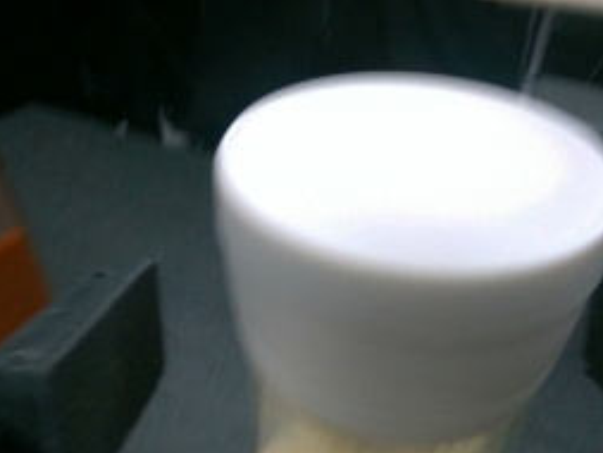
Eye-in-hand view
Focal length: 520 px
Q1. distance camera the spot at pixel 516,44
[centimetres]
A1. 199.5

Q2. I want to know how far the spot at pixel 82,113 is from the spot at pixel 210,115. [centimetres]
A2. 40.8

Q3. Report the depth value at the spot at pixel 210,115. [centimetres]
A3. 183.1

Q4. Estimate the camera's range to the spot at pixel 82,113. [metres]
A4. 1.708

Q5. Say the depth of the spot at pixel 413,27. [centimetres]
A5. 212.4

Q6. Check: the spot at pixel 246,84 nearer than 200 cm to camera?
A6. yep

